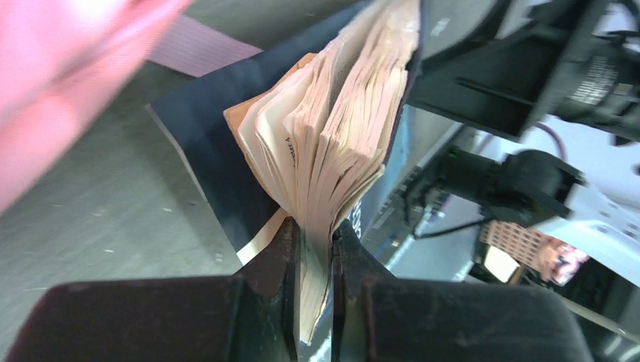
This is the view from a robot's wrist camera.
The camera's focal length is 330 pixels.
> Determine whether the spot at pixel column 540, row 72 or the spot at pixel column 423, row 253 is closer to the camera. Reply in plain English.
The spot at pixel column 540, row 72.
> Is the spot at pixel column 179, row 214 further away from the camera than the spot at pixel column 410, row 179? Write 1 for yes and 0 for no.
0
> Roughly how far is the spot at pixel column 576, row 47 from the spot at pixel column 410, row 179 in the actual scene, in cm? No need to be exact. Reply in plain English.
About 24 cm, straight-line.
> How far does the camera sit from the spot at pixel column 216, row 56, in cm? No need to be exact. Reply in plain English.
Somewhere near 17 cm.
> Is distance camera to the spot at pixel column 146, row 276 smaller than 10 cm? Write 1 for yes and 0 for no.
0
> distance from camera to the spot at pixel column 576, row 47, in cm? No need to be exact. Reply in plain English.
18 cm, roughly.
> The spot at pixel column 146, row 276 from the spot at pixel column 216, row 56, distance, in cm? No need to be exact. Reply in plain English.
Straight line: 13 cm.
